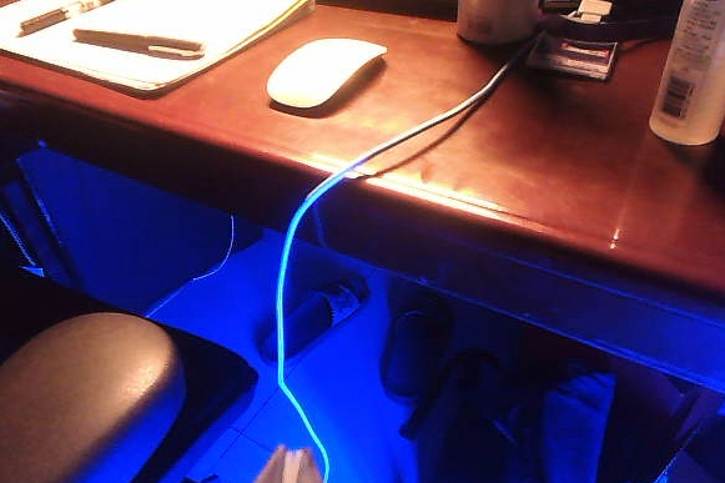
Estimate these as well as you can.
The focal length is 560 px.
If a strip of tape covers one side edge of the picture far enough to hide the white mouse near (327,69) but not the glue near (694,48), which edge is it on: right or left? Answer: Left.
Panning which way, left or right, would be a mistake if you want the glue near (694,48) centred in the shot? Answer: Left.
